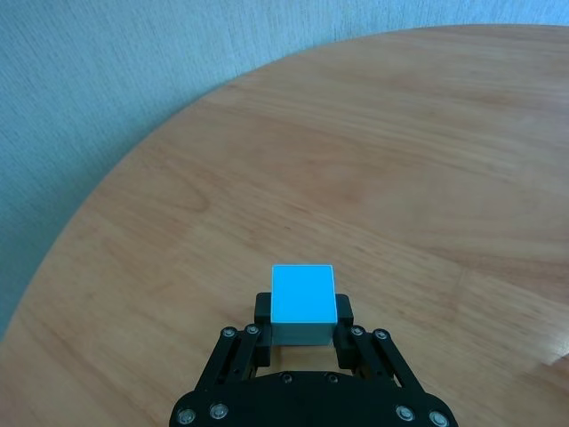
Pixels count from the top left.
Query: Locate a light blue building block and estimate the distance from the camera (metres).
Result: 302,298, 0.164 m
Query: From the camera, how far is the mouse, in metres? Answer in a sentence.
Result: I can't spot any mouse.
